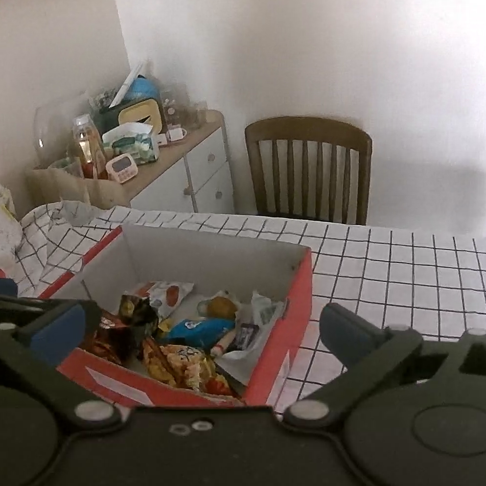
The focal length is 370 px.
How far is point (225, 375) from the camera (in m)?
0.363
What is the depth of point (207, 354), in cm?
35.7
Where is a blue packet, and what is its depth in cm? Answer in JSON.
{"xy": [201, 335], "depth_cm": 36.3}
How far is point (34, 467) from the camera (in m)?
0.039
